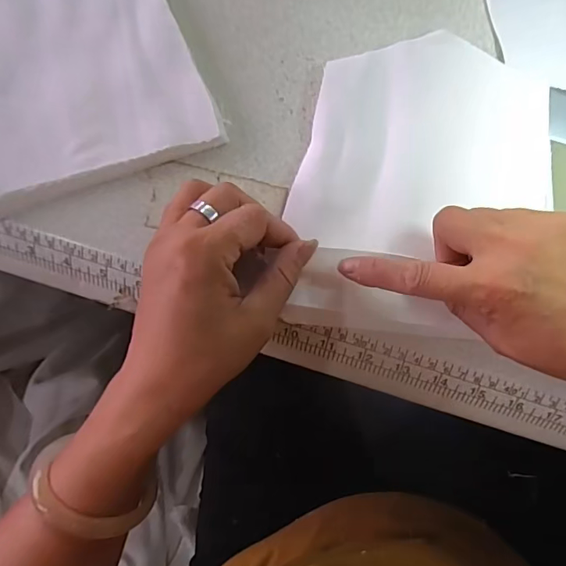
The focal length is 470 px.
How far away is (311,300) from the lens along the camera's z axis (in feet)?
0.949

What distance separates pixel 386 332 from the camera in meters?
0.288

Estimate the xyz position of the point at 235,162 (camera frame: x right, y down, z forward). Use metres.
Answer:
(-0.029, -0.078, 0.322)

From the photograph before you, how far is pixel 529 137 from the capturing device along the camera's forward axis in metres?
0.290

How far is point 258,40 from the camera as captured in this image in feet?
1.103

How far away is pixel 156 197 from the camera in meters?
0.324

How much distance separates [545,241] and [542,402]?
114 millimetres

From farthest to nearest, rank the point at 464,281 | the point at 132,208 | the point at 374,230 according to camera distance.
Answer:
the point at 132,208 > the point at 374,230 > the point at 464,281

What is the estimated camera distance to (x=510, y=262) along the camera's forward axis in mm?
223

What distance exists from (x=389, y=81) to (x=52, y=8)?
226 millimetres

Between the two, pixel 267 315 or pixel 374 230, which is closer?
pixel 267 315

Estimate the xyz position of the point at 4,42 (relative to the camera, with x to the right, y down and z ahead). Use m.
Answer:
(-0.176, -0.153, 0.336)

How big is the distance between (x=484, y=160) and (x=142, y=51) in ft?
0.764

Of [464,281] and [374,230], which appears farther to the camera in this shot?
[374,230]

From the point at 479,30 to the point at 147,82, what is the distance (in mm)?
226

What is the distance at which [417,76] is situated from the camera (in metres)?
0.308

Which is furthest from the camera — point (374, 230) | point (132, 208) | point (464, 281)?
point (132, 208)

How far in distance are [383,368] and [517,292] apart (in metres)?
0.109

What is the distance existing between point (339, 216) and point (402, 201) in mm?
42

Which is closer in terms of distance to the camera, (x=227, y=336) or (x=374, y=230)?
(x=227, y=336)

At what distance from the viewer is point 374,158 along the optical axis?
302mm

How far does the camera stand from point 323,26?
0.333m

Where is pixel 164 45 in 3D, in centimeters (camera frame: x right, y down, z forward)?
(-7.4, -15.3, 32.7)
